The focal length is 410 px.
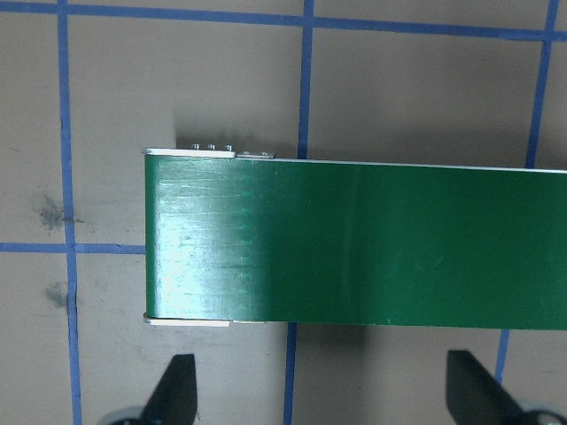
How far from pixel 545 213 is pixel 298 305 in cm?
24.1

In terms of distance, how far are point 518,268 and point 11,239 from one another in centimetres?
50.9

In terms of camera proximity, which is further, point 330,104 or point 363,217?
point 330,104

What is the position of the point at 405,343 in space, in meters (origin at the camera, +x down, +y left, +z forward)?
(0.151, -0.131, 0.461)

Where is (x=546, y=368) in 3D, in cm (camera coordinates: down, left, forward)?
(18.4, -29.8, 47.0)

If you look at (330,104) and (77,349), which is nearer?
(330,104)

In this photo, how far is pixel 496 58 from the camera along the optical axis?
1.368 ft

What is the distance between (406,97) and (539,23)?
0.505 ft

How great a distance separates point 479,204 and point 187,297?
0.277m

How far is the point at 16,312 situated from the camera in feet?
1.457

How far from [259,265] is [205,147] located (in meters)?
0.139

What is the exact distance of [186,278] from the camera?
370mm

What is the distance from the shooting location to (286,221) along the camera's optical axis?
1.200 ft

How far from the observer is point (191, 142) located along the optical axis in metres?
0.421

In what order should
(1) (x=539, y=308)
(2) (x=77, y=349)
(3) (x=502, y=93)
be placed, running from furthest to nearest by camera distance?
(2) (x=77, y=349)
(3) (x=502, y=93)
(1) (x=539, y=308)

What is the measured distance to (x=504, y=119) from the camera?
426mm

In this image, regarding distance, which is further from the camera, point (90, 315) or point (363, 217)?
point (90, 315)

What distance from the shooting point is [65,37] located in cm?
40.2

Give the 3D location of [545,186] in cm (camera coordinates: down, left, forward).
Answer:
(-2.1, -23.2, 36.9)

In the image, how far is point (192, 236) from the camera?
1.199 feet

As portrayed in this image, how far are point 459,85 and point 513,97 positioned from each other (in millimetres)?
59

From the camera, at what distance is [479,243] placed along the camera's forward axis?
0.374 metres

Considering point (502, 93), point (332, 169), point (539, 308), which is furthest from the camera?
point (502, 93)
